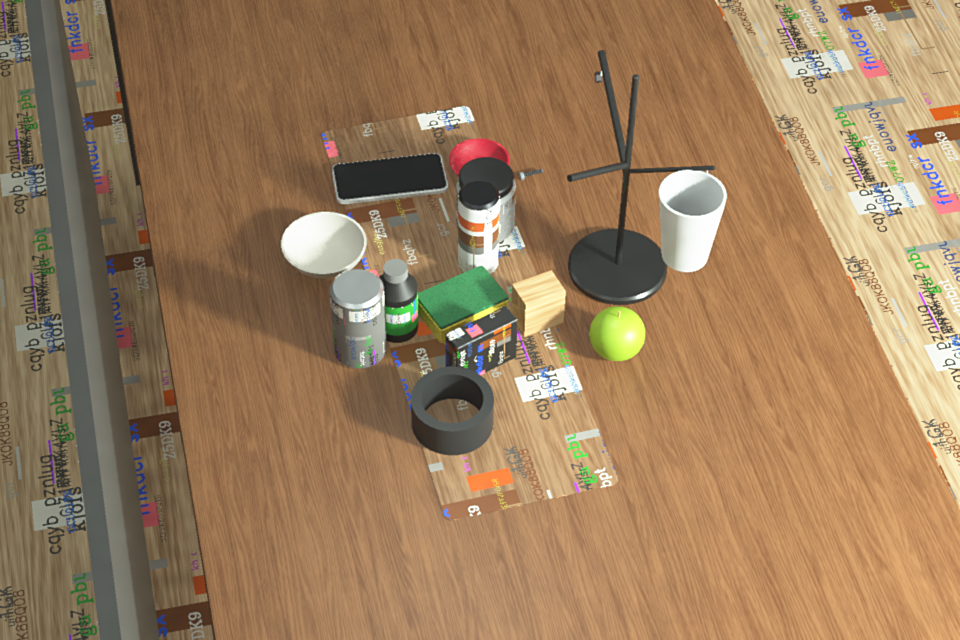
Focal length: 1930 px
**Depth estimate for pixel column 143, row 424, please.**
Approx. 3.24 meters

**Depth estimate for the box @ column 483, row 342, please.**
Approx. 2.40 meters

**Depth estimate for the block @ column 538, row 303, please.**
Approx. 2.45 meters

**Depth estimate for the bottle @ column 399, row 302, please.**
Approx. 2.42 meters

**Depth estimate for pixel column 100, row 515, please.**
Approx. 1.93 meters

